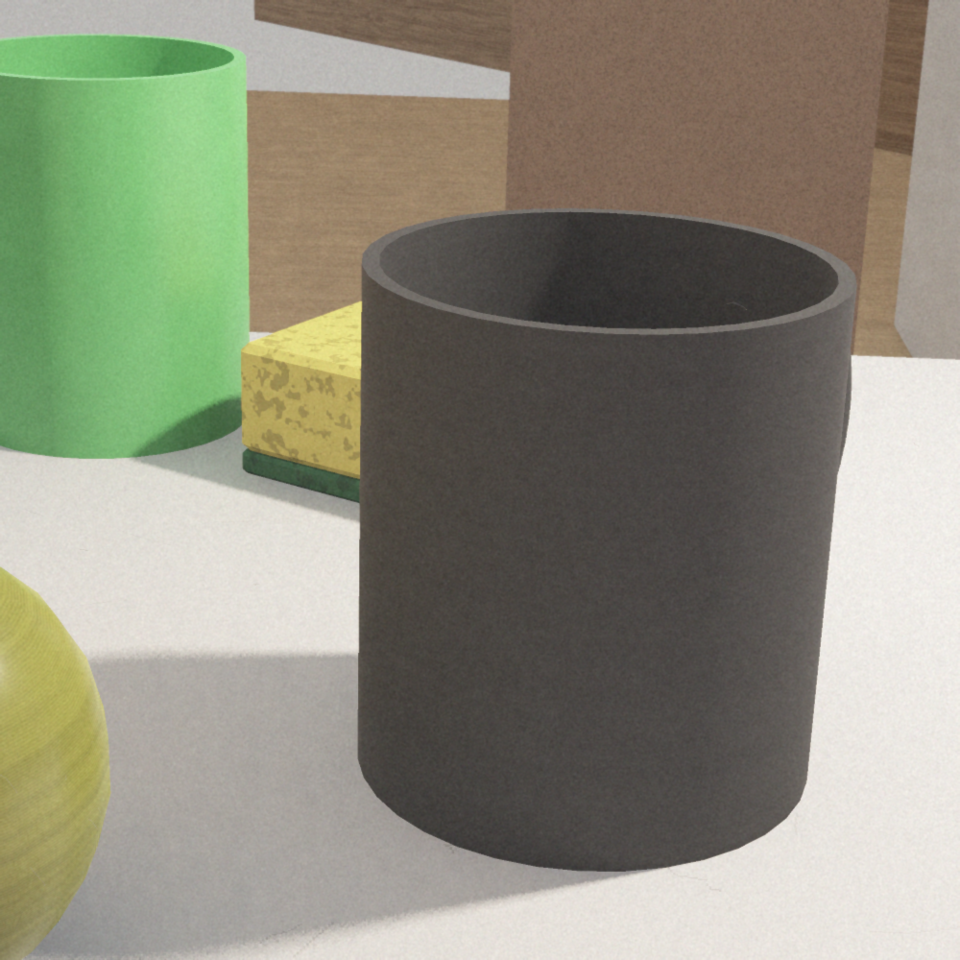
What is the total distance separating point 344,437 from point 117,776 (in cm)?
14.5

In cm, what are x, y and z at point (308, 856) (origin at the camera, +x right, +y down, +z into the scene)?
(-2.9, 6.4, 33.5)

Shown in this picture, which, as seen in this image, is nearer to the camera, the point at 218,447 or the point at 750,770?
the point at 750,770

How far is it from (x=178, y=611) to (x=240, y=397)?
122 mm

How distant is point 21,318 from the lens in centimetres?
50.2

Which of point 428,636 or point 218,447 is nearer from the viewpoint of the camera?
point 428,636

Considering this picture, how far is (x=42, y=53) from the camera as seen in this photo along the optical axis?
543mm

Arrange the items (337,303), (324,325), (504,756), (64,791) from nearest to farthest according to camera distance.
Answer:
(64,791) → (504,756) → (324,325) → (337,303)

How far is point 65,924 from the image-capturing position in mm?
314

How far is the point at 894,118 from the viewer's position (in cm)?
422.7

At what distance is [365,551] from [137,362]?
7.08 inches

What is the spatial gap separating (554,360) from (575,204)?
1303 mm

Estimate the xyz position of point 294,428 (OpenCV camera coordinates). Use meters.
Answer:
(-0.046, -0.013, 0.492)

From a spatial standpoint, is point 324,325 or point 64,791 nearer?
point 64,791

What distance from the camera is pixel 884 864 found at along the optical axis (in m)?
0.338

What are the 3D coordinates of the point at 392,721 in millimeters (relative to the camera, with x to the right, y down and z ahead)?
(-15, 42, 344)

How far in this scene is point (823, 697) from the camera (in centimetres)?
39.7

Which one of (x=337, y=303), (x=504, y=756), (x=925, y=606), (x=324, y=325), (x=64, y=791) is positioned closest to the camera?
(x=64, y=791)

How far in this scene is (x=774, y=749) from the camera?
0.340m

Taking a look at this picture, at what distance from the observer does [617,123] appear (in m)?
1.564

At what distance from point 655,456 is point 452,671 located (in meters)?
0.053

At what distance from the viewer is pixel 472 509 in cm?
31.7

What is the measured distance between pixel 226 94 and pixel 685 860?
254mm
